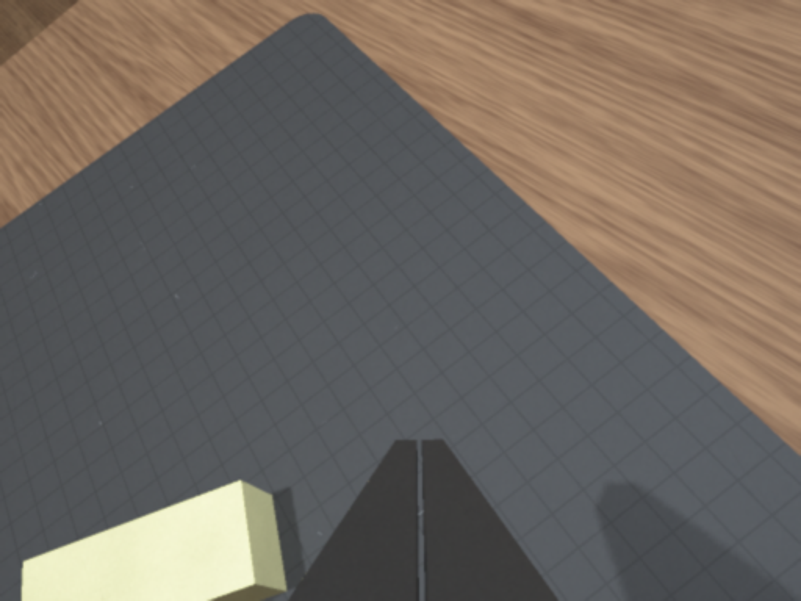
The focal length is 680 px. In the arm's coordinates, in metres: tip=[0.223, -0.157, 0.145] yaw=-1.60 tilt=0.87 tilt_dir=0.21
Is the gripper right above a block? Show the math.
Block: at (171, 554)
Where the gripper would land, going straight down: (499, 536)
Offset right in the image ≈ -0.102 m
Offset up in the image ≈ -0.004 m
Image right, in the arm's axes = (cos(yaw), sin(yaw)) = (cos(-1.60), sin(-1.60)) = (-0.029, -1.000)
Image up, in the arm's axes = (-sin(yaw), cos(yaw)) = (1.000, -0.029)
Move = offset right × image right + offset up × image up = -0.102 × (-0.029, -1.000) + (-0.004) × (1.000, -0.029) = (-0.001, 0.102) m
Target = tip + move = (0.223, -0.157) + (-0.001, 0.102) = (0.222, -0.055) m
Distance to move = √((-0.001)² + 0.102²) = 0.102 m
Lined up (within 0.02 m)? 0.102 ≥ 0.02, so no
